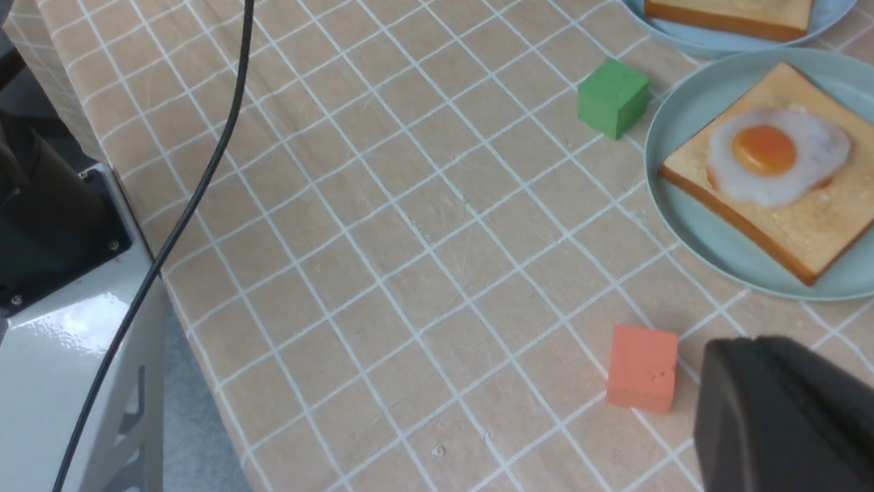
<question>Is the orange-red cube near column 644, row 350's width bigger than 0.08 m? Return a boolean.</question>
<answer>false</answer>
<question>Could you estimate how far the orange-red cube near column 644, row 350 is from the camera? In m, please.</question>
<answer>about 0.403 m</answer>
